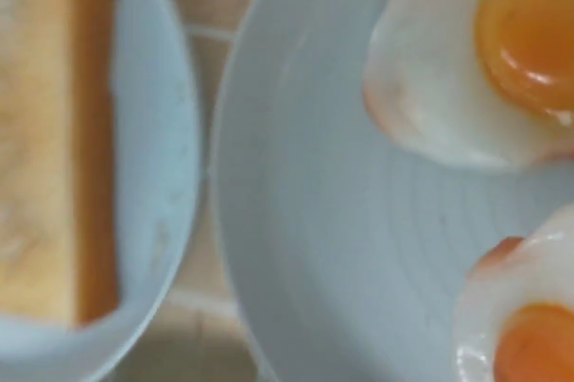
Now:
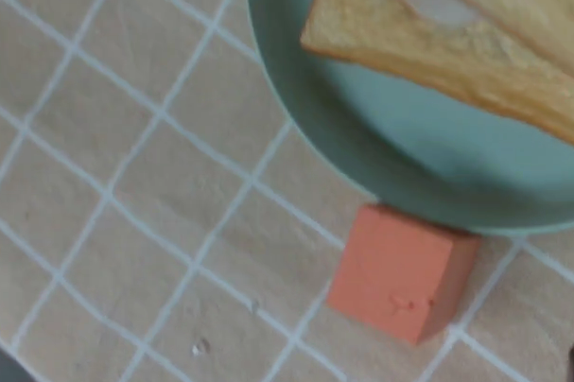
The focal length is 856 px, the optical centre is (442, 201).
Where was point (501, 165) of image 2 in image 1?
out of view
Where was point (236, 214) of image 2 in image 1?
out of view
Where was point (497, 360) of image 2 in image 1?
out of view
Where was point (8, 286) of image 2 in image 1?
out of view
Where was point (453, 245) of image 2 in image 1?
out of view
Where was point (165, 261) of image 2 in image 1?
out of view
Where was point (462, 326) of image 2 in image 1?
out of view
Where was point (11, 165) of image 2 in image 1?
out of view
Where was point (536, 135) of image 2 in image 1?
out of view
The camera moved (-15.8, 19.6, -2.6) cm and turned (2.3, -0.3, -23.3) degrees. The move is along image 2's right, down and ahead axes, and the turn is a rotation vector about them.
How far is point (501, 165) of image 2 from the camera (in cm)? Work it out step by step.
Same point in image 1: out of view, so can't triangulate
Estimated depth ≈ 29.4 cm
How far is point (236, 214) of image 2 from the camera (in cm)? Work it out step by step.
Same point in image 1: out of view, so can't triangulate
Estimated depth ≈ 32.2 cm
